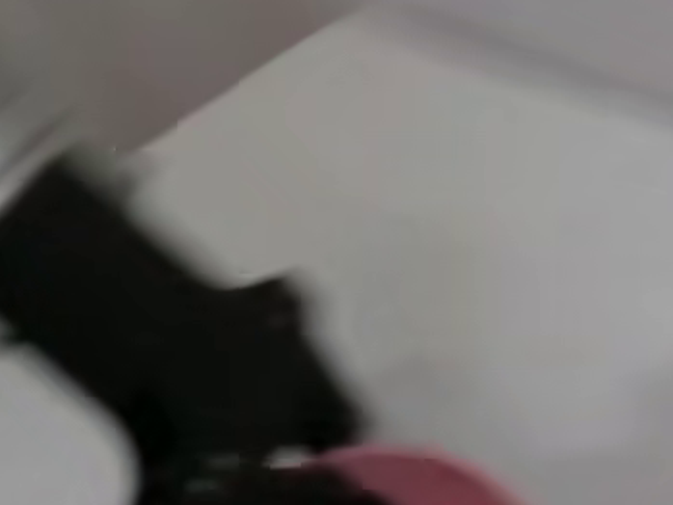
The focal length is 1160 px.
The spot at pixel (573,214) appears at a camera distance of 22 inches.
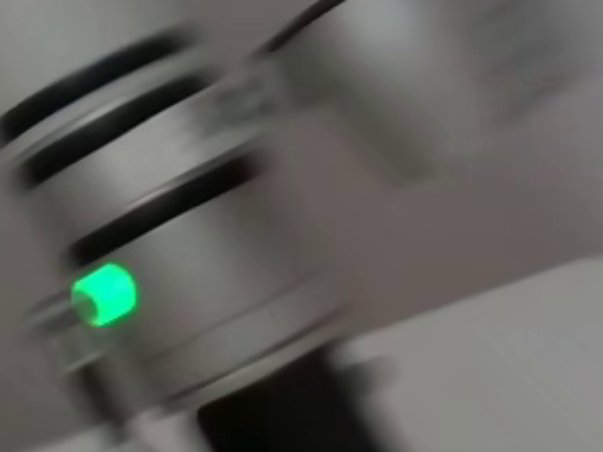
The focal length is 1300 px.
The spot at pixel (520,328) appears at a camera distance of 28 inches.
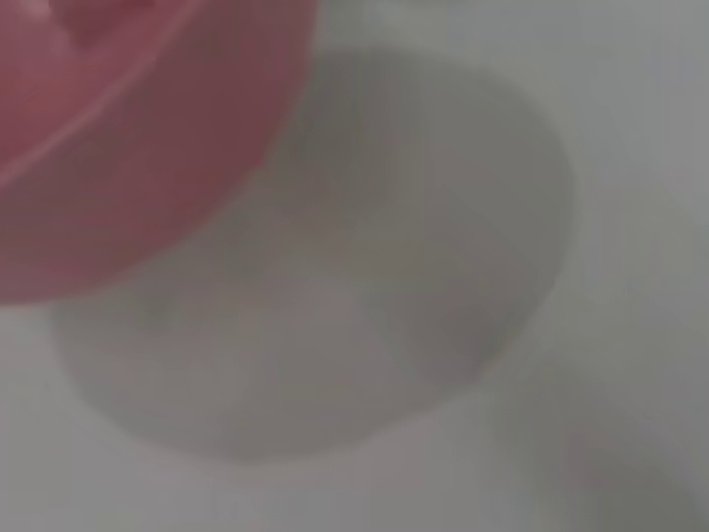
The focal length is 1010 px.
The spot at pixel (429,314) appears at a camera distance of 11 inches.
